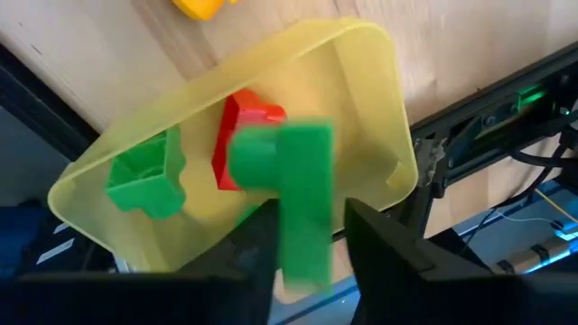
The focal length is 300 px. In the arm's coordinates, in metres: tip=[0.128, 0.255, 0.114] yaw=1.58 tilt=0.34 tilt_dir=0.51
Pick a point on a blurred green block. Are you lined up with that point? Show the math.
Blurred green block: at (294, 199)
Going straight down, the gripper lands at: (316, 212)
Offset right in the picture ≈ -0.008 m
Offset up in the picture ≈ 0.009 m
Picture right, in the arm's axes = (cos(yaw), sin(yaw)) = (cos(1.58), sin(1.58)) = (-0.009, 1.000)
Picture up, in the arm's axes = (-sin(yaw), cos(yaw)) = (-1.000, -0.009)
Move = offset right · picture right + offset up · picture up = -0.008 · (-0.009, 1.000) + 0.009 · (-1.000, -0.009) = (-0.009, -0.008) m
Target = tip + move = (0.128, 0.255) + (-0.009, -0.008) = (0.119, 0.247) m
Length of the move = √((-0.009)² + (-0.008)²) = 0.012 m
Lined up (within 0.02 m)? 0.012 < 0.02, so yes
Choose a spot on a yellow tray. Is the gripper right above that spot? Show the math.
Yellow tray: at (361, 99)
Going straight down, the gripper lands at: (316, 212)
Offset right in the picture ≈ 0.062 m
Offset up in the picture ≈ -0.013 m (measured in the arm's xy plane; from this camera angle, the point appears above the landing spot)
Picture right, in the arm's axes = (cos(yaw), sin(yaw)) = (cos(1.58), sin(1.58)) = (-0.009, 1.000)
Picture up, in the arm's axes = (-sin(yaw), cos(yaw)) = (-1.000, -0.009)
Move = offset right · picture right + offset up · picture up = 0.062 · (-0.009, 1.000) + (-0.013) · (-1.000, -0.009) = (0.012, 0.062) m
Target = tip + move = (0.128, 0.255) + (0.012, 0.062) = (0.140, 0.317) m
Length of the move = √(0.012² + 0.062²) = 0.063 m
Lined up (within 0.02 m)? 0.063 ≥ 0.02, so no
